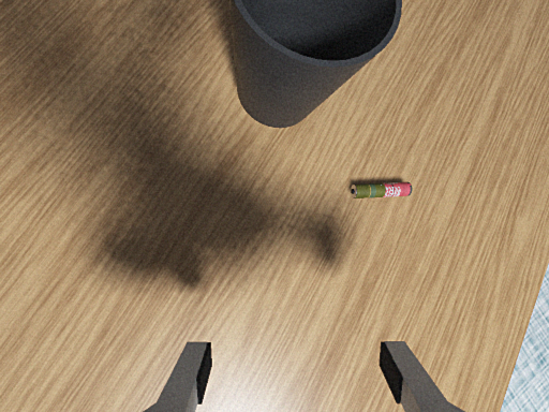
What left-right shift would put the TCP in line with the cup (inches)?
0.5 right
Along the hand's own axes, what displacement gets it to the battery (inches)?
2.6 right, 2.4 up and 3.6 forward
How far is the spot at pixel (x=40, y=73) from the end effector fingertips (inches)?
8.9
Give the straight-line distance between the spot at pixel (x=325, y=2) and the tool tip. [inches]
7.7
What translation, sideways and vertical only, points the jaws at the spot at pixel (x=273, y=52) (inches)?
0.4 left and 5.3 up
